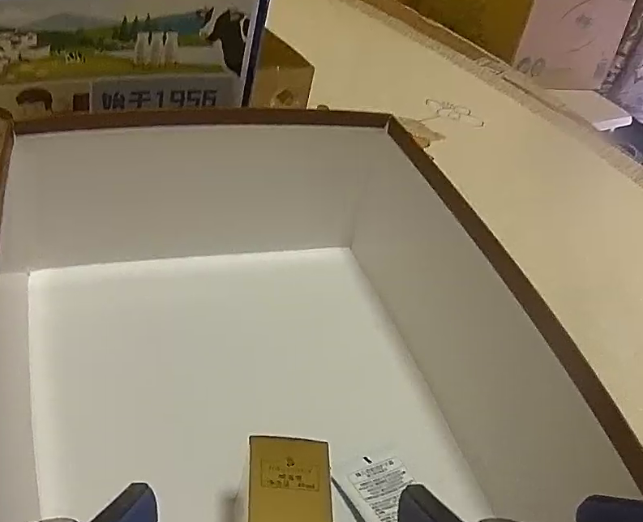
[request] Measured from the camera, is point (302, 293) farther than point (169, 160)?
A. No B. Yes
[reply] B
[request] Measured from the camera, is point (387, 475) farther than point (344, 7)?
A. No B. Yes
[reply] A
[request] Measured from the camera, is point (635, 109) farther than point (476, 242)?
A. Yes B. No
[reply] A
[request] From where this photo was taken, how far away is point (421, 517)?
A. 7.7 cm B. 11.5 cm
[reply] B
